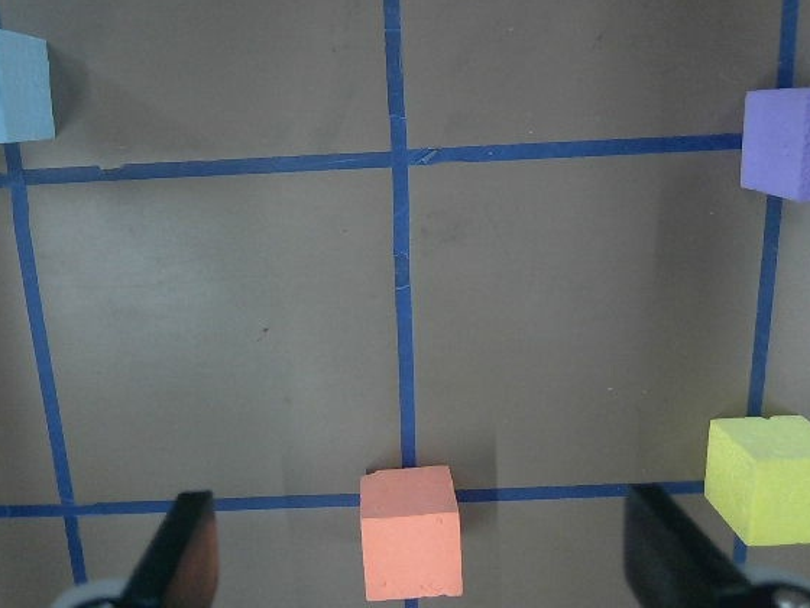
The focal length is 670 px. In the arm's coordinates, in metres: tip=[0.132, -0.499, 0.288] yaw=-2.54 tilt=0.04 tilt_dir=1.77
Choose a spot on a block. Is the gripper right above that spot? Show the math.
Block: pixel (410, 513)
Where the gripper would land: (392, 283)
Error right in the image ≈ 0.007 m
Error up in the image ≈ -0.133 m
Image right, in the arm's axes = (cos(yaw), sin(yaw)) = (cos(-2.54), sin(-2.54)) = (-0.824, -0.566)
Image up, in the arm's axes = (-sin(yaw), cos(yaw)) = (0.566, -0.824)
Move = error right · image right + error up · image up = 0.007 · (-0.824, -0.566) + (-0.133) · (0.566, -0.824) = (-0.081, 0.106) m
Goal = tip + move = (0.132, -0.499) + (-0.081, 0.106) = (0.051, -0.393) m
Length of the move = √((-0.081)² + 0.106²) = 0.133 m
Lined up (within 0.02 m)? 0.133 ≥ 0.02, so no
